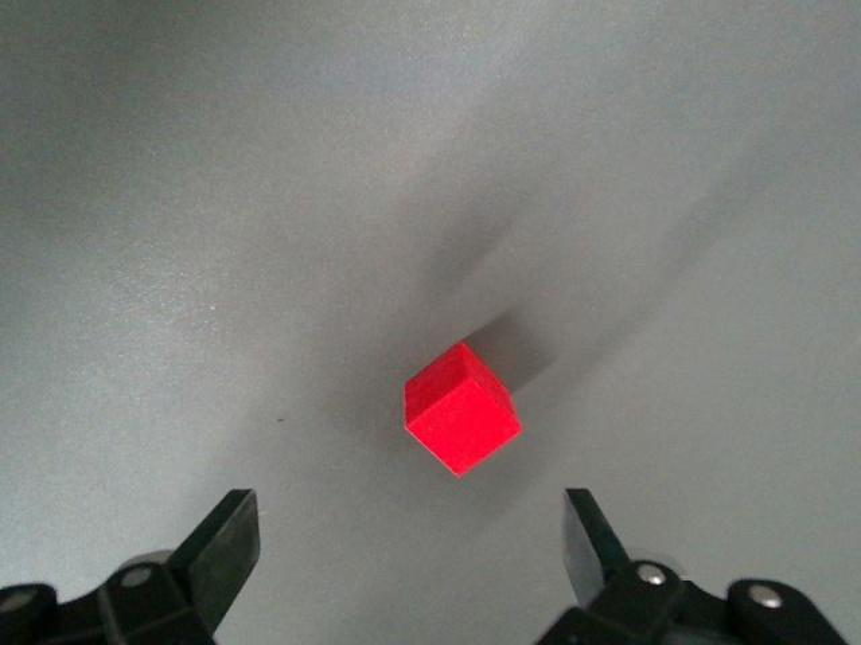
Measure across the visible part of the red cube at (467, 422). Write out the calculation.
Physical size ≈ 4.7 cm
Edge pixels: (425, 369), (491, 452)
Apparent size = √((491 - 425)² + (452 - 369)²) = 106 px
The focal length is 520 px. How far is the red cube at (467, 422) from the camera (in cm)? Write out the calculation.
Distance from the camera = focal length · physical size / apparent size = 520 · 4.7 / 106 = 23.1 cm
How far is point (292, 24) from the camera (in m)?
0.189
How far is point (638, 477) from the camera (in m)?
0.279
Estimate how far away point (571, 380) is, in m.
0.254
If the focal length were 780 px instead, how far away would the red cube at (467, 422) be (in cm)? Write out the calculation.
Distance from the camera = focal length · physical size / apparent size = 780 · 4.7 / 106 = 34.6 cm
